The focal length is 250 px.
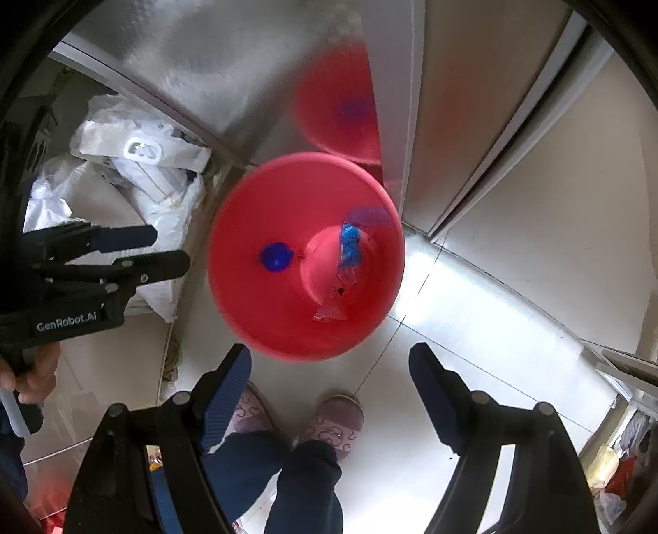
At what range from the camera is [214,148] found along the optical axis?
11.83 inches

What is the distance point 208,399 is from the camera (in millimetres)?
69

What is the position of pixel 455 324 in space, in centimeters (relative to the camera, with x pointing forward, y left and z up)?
(38.7, -21.2, -7.7)

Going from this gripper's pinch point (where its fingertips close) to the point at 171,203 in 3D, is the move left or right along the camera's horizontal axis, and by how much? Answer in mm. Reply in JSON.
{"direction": "left", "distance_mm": 271}

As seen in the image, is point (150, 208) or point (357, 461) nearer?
point (150, 208)

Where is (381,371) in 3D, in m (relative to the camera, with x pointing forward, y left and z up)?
(0.420, -0.088, -0.163)

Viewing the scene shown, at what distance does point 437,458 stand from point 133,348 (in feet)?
2.121

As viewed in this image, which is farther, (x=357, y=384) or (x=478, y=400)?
(x=357, y=384)

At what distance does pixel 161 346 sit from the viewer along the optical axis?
0.429 m

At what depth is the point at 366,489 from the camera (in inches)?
16.29

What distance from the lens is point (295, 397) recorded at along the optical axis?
0.452 meters

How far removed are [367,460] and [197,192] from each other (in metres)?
0.607

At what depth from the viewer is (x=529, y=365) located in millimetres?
349

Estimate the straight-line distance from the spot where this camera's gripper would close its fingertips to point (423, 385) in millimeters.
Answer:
55

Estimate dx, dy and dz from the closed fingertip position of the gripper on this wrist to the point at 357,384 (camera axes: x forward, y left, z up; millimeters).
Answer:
(300, -46, -156)

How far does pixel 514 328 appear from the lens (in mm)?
358

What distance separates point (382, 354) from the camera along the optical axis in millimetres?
418

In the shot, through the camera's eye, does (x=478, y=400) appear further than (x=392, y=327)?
No

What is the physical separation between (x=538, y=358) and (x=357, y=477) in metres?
0.451

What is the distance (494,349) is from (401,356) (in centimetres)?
17.5

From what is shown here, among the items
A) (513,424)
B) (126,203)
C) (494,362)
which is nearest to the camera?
(513,424)

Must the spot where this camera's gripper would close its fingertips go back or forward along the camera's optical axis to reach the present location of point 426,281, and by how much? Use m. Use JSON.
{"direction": "forward", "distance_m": 0.265}

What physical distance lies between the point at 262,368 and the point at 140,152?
44.2cm

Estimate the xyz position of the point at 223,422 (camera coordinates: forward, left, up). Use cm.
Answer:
(7.3, 3.9, -5.1)

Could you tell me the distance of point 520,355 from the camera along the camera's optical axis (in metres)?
0.354

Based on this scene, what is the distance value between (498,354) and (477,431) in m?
0.419

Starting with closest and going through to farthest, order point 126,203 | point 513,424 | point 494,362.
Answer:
1. point 513,424
2. point 126,203
3. point 494,362
